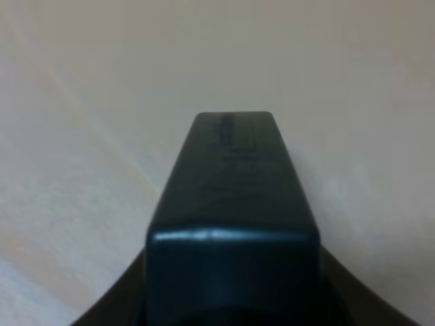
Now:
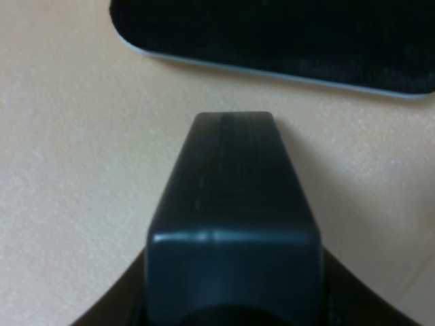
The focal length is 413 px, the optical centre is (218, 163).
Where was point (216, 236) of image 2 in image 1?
moved
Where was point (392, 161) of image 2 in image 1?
out of view
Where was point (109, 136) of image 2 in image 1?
[420, 177]
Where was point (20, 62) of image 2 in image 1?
[386, 107]
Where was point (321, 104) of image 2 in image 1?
out of view
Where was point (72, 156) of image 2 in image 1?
[386, 183]
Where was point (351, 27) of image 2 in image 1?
out of view
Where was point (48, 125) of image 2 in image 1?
[381, 156]
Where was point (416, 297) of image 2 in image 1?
out of view
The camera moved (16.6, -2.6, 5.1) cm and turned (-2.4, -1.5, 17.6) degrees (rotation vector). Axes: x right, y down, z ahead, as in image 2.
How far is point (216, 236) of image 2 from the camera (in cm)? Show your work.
In image 1: it moved, so can't triangulate
Estimated depth ≈ 7.7 cm
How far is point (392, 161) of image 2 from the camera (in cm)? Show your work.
In image 1: out of view, so can't triangulate
Estimated depth ≈ 19.3 cm
